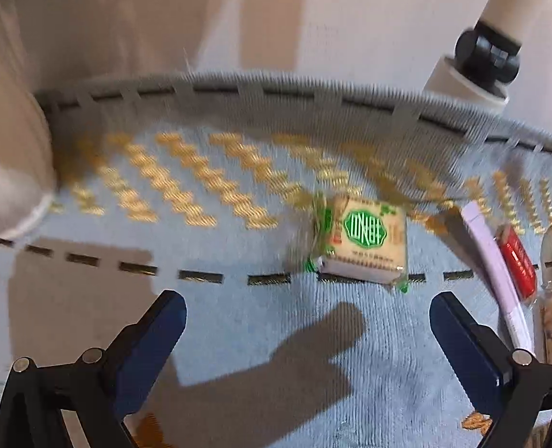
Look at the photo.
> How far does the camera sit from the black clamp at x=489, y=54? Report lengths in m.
Roughly 0.096 metres.
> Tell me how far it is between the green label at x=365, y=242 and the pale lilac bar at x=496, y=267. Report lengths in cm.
Roughly 9.8 centimetres.
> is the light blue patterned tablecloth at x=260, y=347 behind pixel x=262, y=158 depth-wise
No.
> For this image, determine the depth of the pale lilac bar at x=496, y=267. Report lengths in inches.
Roughly 6.0 inches.
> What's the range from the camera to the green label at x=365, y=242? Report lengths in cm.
Roughly 14.6 centimetres.
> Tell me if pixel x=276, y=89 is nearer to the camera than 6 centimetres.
No.
